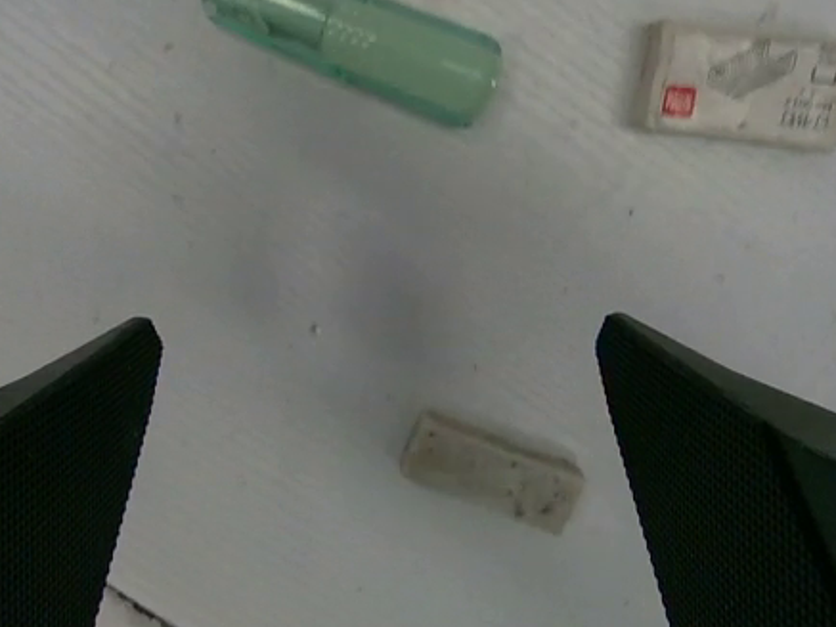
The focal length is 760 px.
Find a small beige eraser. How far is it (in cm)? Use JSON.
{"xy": [494, 471], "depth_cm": 23.0}
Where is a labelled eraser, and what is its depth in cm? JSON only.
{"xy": [747, 83], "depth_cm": 20.0}
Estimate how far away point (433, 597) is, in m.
0.248
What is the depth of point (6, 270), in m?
0.230
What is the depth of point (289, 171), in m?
0.223
